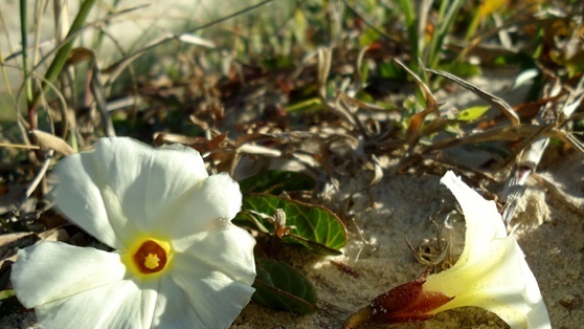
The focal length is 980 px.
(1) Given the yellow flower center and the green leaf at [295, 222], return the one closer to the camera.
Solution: The yellow flower center
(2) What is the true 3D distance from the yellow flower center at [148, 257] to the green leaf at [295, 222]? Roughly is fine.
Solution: About 4 cm
